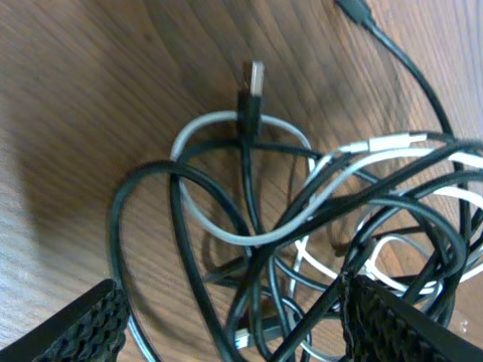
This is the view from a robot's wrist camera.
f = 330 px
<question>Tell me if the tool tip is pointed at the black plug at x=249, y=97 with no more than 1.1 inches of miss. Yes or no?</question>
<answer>No</answer>
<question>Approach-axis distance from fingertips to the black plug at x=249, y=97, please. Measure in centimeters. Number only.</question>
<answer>7.5</answer>
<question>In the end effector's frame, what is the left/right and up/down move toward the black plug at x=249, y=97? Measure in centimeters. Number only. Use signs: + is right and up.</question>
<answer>0.7, 4.2</answer>
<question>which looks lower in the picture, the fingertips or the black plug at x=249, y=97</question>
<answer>The fingertips</answer>
